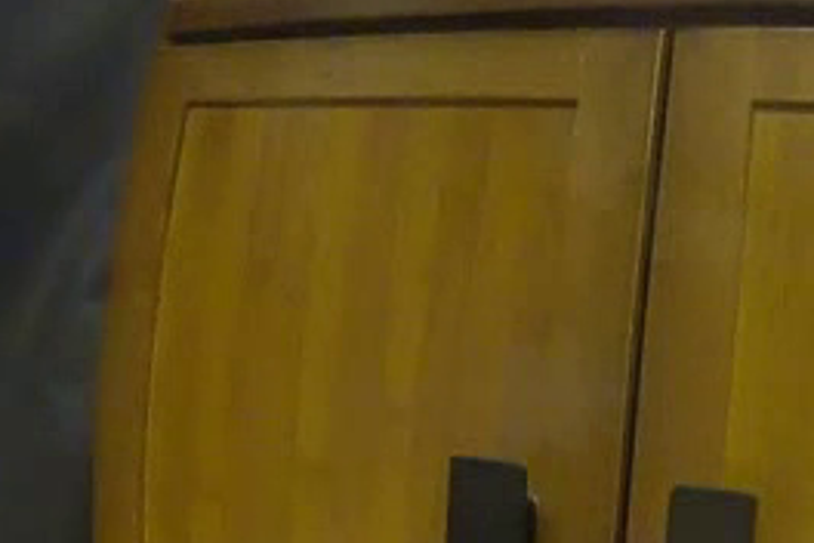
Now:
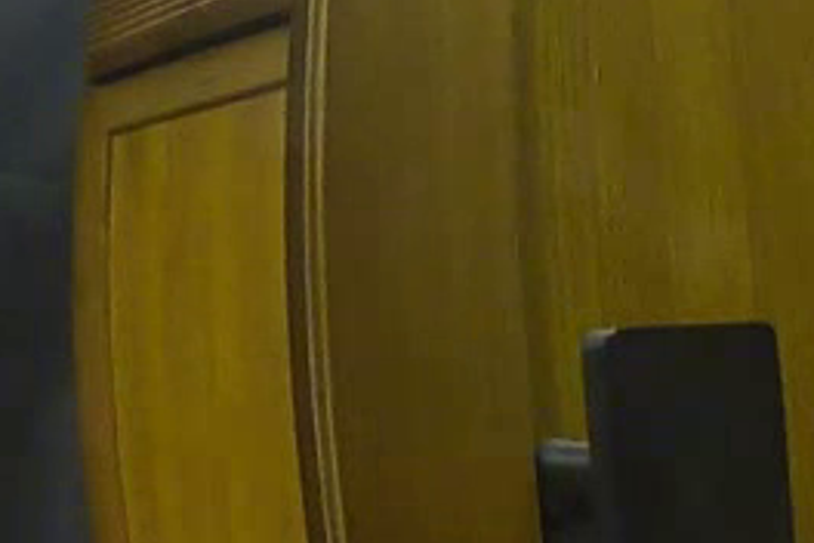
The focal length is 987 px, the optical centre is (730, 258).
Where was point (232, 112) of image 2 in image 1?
[360, 118]
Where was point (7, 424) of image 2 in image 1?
out of view
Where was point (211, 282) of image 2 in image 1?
[305, 308]
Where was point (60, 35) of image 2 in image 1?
out of view
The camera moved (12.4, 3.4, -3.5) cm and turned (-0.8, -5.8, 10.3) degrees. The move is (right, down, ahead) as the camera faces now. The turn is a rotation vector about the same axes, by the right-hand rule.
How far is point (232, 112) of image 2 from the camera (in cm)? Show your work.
Match in image 1: (360, 118)
Lens distortion: too large to triangulate
Depth ≈ 45.2 cm
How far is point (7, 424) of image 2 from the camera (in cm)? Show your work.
Match in image 1: out of view, so can't triangulate
Depth ≈ 102.6 cm
